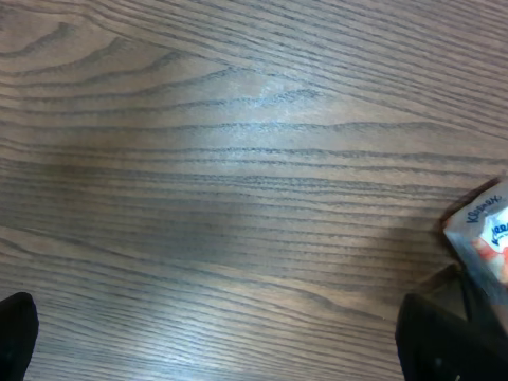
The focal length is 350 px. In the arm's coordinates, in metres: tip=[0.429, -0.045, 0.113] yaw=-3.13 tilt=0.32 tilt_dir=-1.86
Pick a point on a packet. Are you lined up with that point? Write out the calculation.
Packet: at (497, 228)
Spot straight below the gripper: (191, 216)
Gap right in the picture ≈ 0.182 m
Gap up in the picture ≈ -0.004 m
Picture right, in the arm's axes = (cos(yaw), sin(yaw)) = (cos(-3.13), sin(-3.13)) = (-1.000, -0.012)
Picture up, in the arm's axes = (-sin(yaw), cos(yaw)) = (0.012, -1.000)
Move = gap right × picture right + gap up × picture up = 0.182 × (-1.000, -0.012) + (-0.004) × (0.012, -1.000) = (-0.182, 0.002) m
New position = tip + move = (0.429, -0.045) + (-0.182, 0.002) = (0.247, -0.043) m
Length of the move = √((-0.182)² + 0.002²) = 0.182 m
Lined up (within 0.02 m)? 0.182 ≥ 0.02, so no
